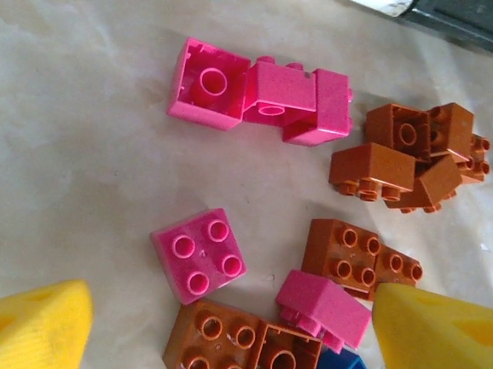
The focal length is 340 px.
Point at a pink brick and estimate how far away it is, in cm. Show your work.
Pixel: (321, 308)
Edges: (283, 284), (363, 335)
Apparent size = √((363 - 283)² + (335 - 284)²) = 95 px
Real size ≈ 4.3 cm
Distance = focal length · real size / apparent size = 340 · 4.3 / 95 = 15.4 cm
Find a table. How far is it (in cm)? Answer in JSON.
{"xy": [65, 157], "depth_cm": 14.5}
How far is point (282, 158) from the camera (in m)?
0.186
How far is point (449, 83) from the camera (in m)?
0.249
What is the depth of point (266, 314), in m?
0.172
